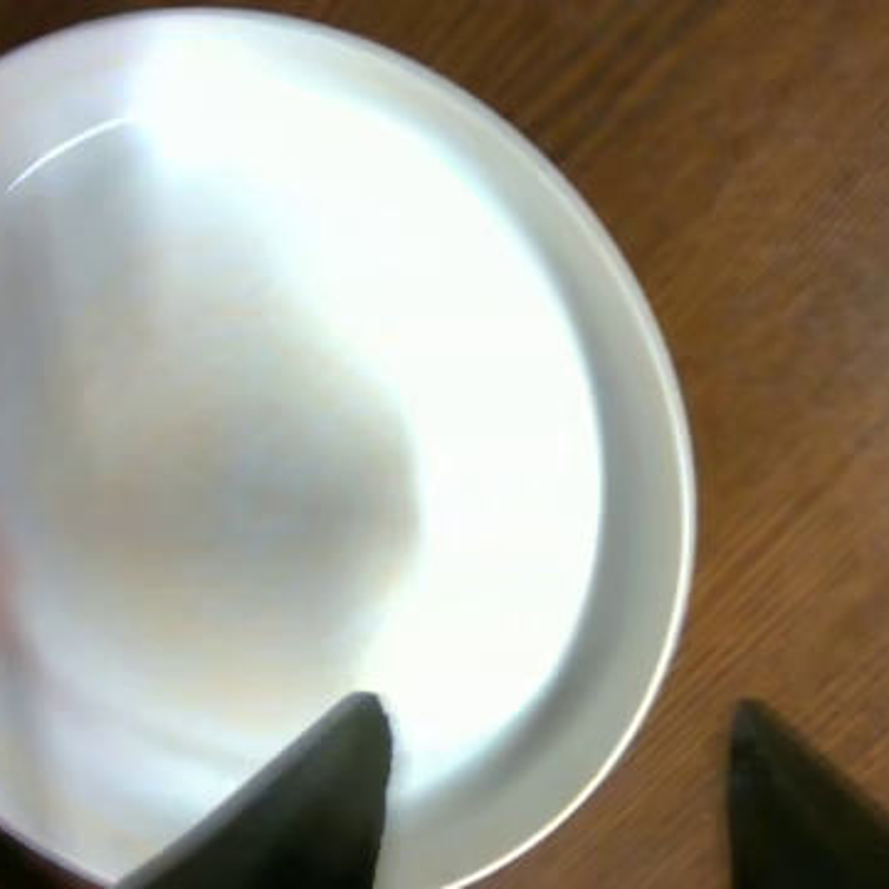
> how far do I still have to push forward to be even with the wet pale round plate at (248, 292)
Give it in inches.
3.9in
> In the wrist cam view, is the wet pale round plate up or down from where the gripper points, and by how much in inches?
1.1in up
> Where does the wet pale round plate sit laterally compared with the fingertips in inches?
2.6in left
